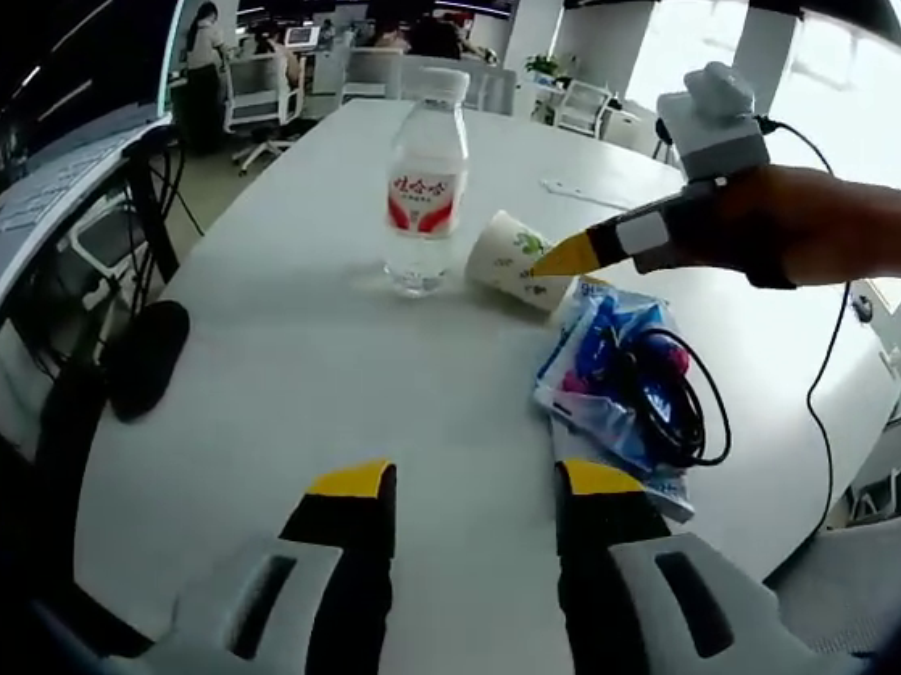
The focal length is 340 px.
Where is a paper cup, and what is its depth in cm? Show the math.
Position in the image: (506, 250)
Edge pixels: (477, 240), (566, 293)
Span in the image = sqrt((566 - 477)^2 + (293 - 240)^2) = 104 px
Real span: about 8.1 cm
Distance = focal length * real span / span in the image = 340 * 8.1 / 104 = 26.5 cm
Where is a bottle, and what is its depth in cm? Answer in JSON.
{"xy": [431, 153], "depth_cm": 19.7}
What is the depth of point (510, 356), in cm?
25.2
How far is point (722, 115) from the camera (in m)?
0.133
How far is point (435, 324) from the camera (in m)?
0.260
